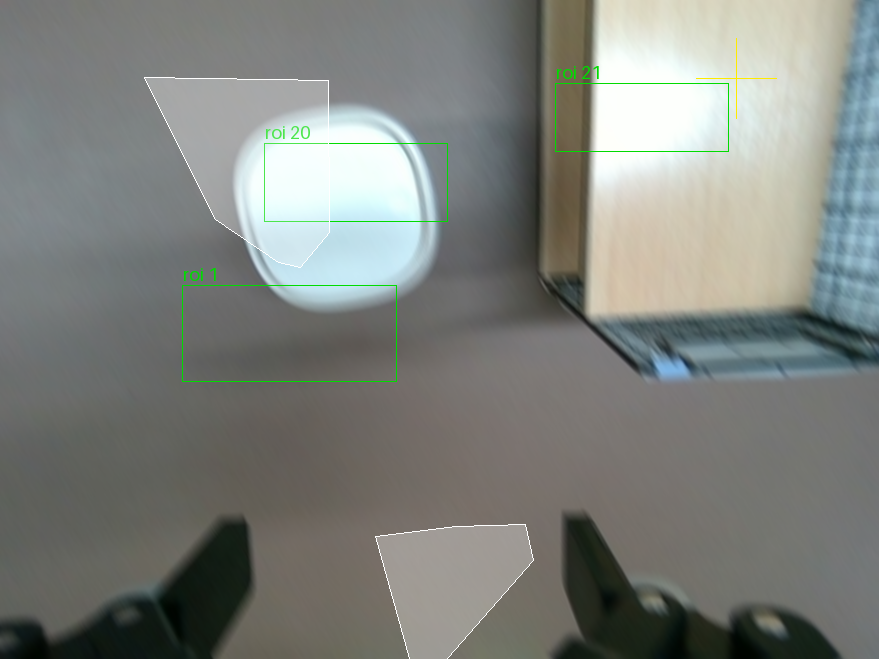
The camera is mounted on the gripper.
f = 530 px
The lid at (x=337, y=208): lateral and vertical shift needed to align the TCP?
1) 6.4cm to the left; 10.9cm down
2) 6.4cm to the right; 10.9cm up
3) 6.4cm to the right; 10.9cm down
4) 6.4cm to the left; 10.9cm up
4)
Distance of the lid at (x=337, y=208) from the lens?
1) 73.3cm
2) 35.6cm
2)
